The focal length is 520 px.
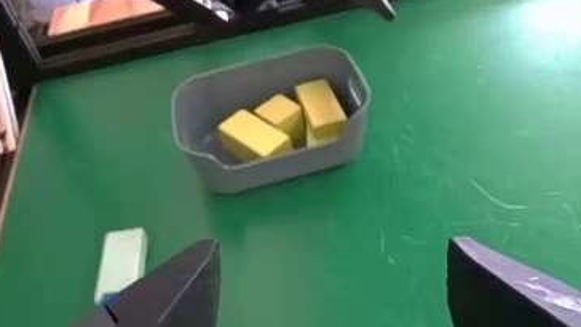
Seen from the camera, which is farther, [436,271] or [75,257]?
[75,257]

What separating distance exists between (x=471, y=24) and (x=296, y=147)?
255 mm

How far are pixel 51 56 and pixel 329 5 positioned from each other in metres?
0.33

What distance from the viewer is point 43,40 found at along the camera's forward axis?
24.49 inches

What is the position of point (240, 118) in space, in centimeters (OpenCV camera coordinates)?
(-4.2, -3.8, 44.5)

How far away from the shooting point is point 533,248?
0.35 meters

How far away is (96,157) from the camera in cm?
49.2

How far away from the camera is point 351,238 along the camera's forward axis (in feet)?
1.25

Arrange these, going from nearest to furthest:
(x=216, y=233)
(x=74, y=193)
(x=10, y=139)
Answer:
(x=216, y=233), (x=74, y=193), (x=10, y=139)

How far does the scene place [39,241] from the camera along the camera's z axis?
0.42 meters

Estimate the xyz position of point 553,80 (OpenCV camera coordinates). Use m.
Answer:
(0.239, -0.076, 0.474)

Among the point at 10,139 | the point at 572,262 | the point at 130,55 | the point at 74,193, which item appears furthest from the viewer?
the point at 130,55

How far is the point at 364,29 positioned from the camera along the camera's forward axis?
1.895ft

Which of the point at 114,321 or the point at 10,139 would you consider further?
the point at 10,139

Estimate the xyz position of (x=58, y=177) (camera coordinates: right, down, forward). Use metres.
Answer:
(-0.212, 0.013, 0.479)

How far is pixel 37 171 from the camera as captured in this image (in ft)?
1.60

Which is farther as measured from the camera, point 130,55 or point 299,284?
point 130,55

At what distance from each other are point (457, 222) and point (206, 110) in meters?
0.23

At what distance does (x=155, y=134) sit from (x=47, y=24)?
0.936 feet

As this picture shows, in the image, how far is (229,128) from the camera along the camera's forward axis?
0.44m

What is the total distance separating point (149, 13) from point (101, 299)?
15.41 inches

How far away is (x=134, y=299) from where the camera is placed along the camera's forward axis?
3.05 inches

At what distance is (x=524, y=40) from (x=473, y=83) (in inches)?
3.51
